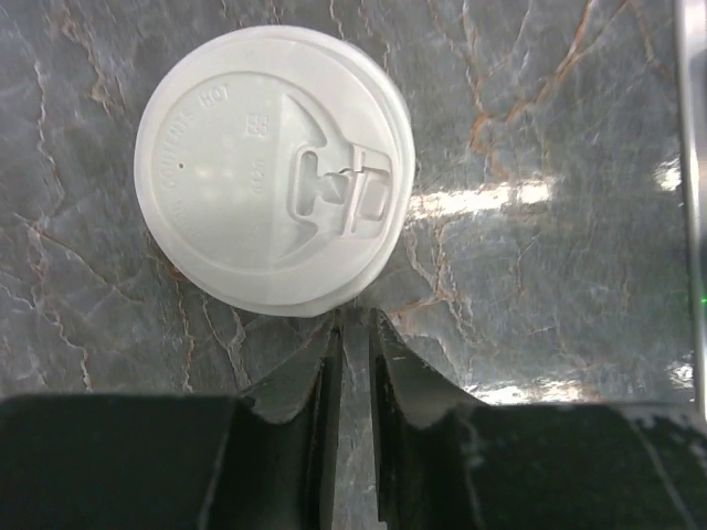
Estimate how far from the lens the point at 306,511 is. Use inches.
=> ~2.8 in
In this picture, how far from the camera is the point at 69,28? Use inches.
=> ~5.8 in
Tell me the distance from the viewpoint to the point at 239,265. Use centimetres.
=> ~13.1 cm
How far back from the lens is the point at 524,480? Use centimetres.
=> ~3.0 cm
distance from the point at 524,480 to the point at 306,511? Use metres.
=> ~0.053 m
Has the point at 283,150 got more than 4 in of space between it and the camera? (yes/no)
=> yes
